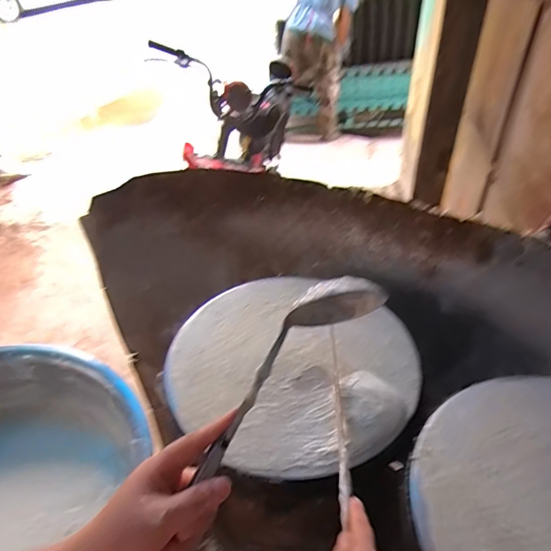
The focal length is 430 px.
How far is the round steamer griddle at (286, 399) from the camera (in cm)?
64.0
